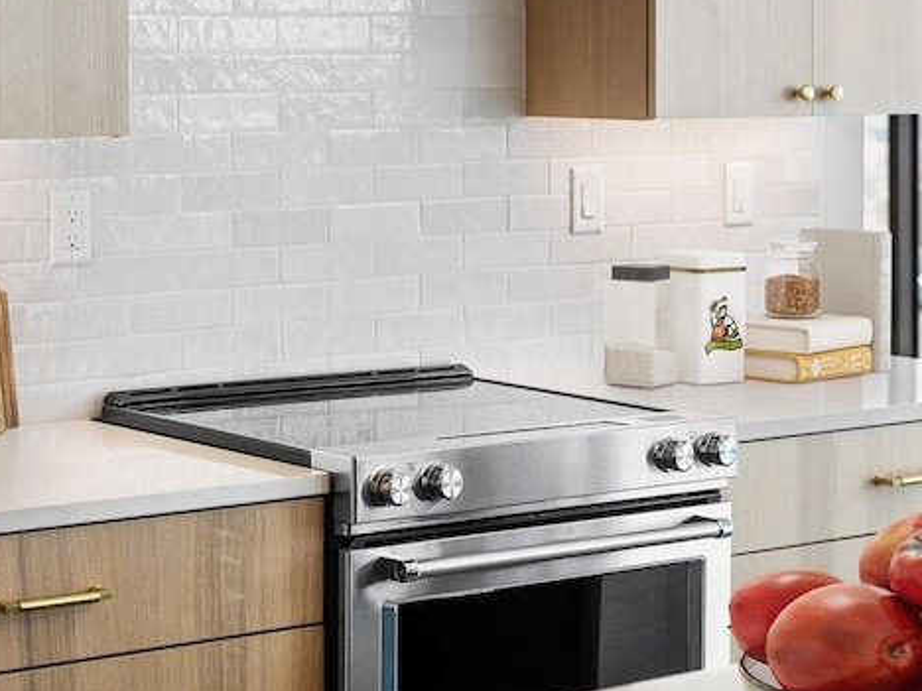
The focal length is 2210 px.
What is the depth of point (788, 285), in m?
4.23
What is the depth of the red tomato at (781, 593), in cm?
167.4
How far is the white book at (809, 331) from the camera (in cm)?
414.3
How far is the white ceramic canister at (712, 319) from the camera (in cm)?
401.6
